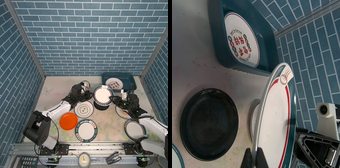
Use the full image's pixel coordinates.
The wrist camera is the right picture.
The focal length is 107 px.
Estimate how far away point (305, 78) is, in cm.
65.2
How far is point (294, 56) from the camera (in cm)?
68.3
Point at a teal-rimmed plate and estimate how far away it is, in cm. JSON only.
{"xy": [273, 123], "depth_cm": 16.0}
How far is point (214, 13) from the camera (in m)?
0.288
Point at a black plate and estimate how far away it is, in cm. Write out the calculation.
Location: (209, 124)
Opposite edges: (179, 124), (238, 124)
Span in pixels = 238 − 179 = 59 px
Actual span ≈ 14.5 cm
Distance = focal length × actual span / span in pixels = 107 × 14.5 / 59 = 26.3 cm
